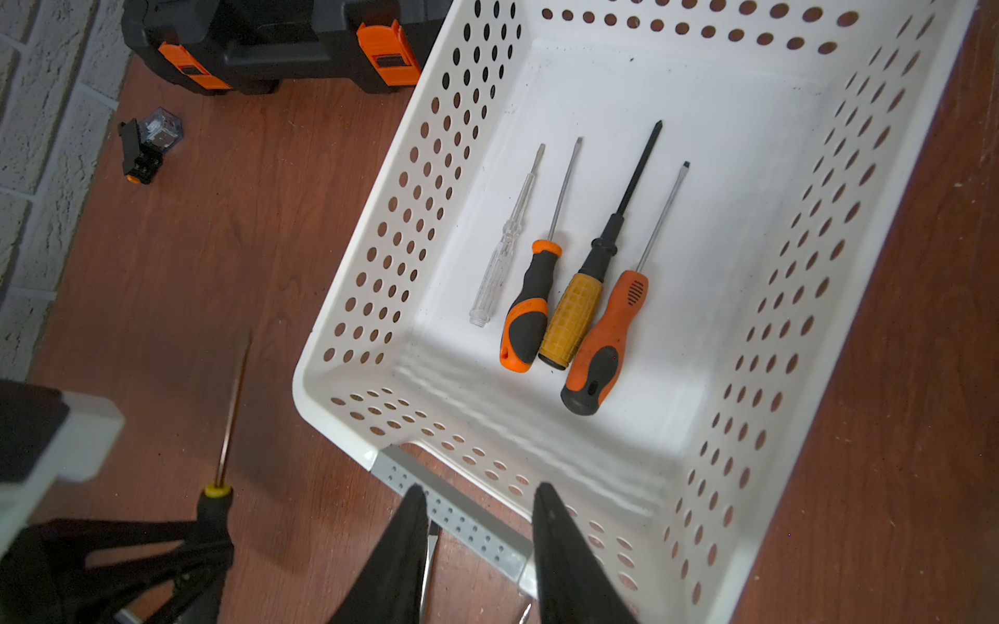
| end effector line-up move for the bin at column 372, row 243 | Left by 6.0 cm, then up by 2.6 cm. |
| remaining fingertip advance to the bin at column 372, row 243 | 13.3 cm. |
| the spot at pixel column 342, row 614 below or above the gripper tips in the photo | Below. |
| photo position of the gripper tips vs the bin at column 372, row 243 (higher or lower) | Lower. |
